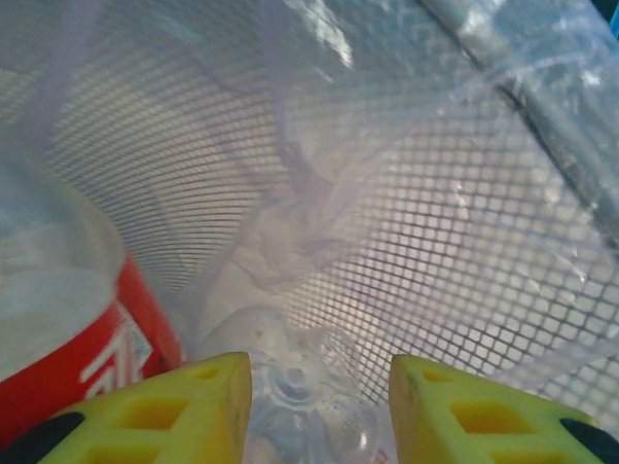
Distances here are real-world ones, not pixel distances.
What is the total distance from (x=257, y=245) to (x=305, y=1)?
0.260 feet

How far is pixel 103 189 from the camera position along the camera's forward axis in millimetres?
146

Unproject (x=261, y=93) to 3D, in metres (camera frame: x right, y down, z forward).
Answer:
(-0.013, -0.038, 0.110)

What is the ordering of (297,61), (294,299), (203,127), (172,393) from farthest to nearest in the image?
(294,299) → (203,127) → (297,61) → (172,393)

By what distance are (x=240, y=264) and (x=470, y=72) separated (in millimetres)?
104

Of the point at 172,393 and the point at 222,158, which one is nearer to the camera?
the point at 172,393

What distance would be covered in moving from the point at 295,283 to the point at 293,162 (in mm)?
48

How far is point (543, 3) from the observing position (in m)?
0.076

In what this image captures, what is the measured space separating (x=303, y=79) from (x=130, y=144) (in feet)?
0.217

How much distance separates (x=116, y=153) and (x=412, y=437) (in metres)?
0.123

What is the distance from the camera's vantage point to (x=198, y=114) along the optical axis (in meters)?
0.120

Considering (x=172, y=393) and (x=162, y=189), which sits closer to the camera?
(x=172, y=393)

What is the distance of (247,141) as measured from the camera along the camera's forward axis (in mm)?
121

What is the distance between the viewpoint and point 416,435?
0.072m

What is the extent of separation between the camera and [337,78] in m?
0.099

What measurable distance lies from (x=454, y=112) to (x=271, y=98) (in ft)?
0.158

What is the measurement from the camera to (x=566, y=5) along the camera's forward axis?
0.246ft

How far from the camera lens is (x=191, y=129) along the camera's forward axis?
12.4 centimetres

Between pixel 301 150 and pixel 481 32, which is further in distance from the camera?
pixel 301 150

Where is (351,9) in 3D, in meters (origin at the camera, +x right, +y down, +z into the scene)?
(0.009, -0.050, 0.089)

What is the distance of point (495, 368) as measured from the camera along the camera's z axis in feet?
0.357

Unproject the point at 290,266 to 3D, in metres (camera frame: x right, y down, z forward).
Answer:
(-0.007, 0.012, 0.140)

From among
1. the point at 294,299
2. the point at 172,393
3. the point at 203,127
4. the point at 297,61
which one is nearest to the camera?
the point at 172,393
